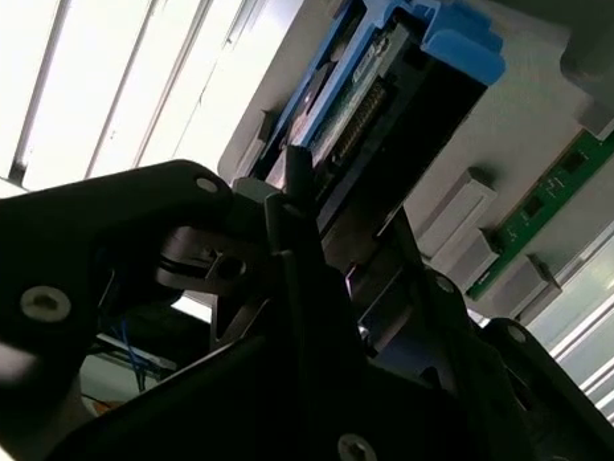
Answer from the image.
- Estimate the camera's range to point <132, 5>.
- 25.3 centimeters
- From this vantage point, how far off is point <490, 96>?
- 26.1 centimeters
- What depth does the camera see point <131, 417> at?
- 6.4 centimeters
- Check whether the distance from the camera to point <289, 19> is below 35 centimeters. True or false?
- true
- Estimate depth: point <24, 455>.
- 6.1 centimeters
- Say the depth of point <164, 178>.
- 10.7 centimeters
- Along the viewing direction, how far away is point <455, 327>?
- 10.4 centimeters
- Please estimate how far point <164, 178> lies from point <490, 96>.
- 20.3 centimeters
